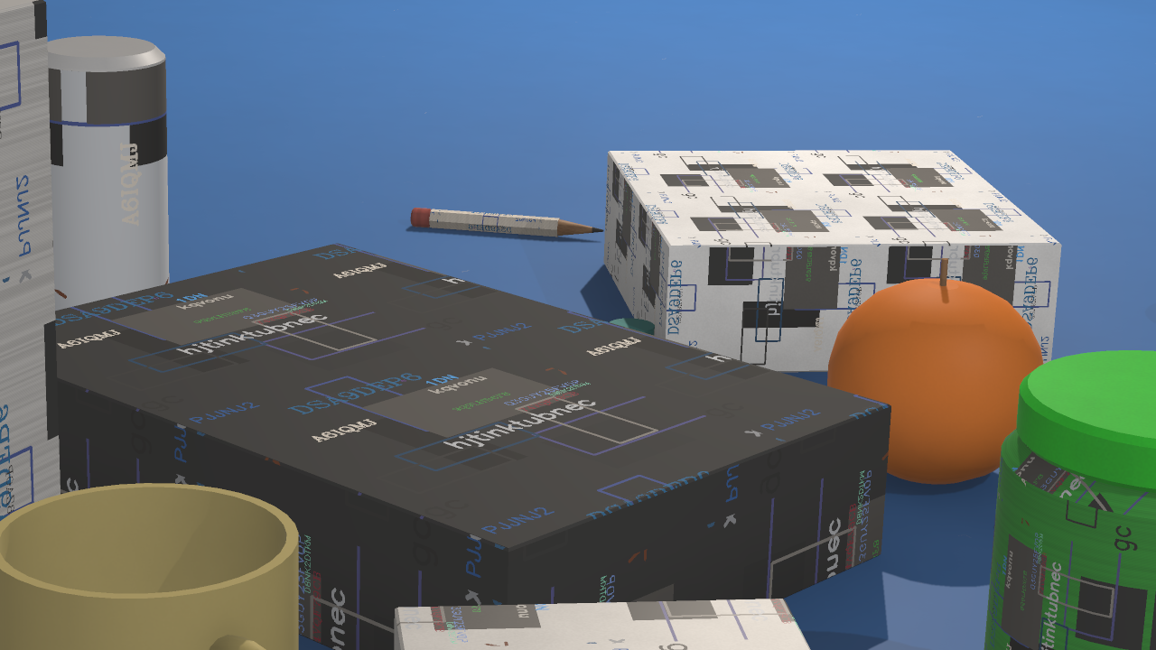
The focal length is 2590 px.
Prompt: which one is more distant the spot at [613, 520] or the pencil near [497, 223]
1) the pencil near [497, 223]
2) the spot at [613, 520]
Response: 1)

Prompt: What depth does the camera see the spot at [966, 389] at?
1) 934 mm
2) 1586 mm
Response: 1)

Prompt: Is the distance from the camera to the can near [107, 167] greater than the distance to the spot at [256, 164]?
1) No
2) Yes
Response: 1)

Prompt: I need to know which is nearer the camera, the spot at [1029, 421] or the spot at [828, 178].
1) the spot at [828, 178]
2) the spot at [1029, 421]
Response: 2)

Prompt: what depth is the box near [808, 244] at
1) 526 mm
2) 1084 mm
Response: 2)

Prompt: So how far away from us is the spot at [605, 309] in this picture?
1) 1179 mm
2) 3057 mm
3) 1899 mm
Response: 1)

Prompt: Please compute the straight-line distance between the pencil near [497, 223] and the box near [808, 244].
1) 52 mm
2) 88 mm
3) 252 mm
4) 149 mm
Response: 3)

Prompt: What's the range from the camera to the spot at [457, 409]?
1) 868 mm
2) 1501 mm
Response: 1)

